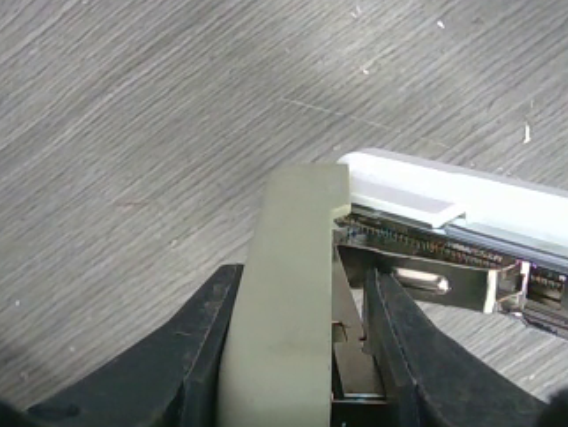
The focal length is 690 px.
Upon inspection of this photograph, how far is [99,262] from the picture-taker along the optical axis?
0.963ft

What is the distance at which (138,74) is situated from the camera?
0.274m

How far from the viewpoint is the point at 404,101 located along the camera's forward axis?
27.7 centimetres

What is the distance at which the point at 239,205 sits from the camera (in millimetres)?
287

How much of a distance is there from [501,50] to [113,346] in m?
0.204

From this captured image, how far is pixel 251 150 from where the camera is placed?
0.925 ft

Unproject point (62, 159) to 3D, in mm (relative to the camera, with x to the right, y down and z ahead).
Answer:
(-89, -22, 283)

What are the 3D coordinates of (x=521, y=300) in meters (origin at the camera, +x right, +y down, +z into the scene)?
(0.050, 0.018, 0.145)

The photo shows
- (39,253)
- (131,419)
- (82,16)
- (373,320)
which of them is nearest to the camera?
(131,419)

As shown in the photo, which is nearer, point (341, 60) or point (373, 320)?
point (373, 320)

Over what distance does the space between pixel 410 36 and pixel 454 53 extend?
0.063 feet

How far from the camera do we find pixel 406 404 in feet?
0.254

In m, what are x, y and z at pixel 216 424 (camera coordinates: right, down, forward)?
(-0.009, 0.028, 0.091)

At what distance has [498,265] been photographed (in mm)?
144

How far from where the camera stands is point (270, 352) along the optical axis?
0.099 meters

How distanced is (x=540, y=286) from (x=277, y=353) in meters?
0.071

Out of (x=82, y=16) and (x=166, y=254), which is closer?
(x=82, y=16)

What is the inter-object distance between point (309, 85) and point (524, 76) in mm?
87

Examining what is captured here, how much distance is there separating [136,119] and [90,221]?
47 mm

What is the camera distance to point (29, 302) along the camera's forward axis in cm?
29.8

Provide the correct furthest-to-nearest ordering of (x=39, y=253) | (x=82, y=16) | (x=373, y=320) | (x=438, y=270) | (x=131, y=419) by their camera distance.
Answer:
1. (x=39, y=253)
2. (x=82, y=16)
3. (x=438, y=270)
4. (x=373, y=320)
5. (x=131, y=419)

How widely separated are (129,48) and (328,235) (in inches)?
6.62
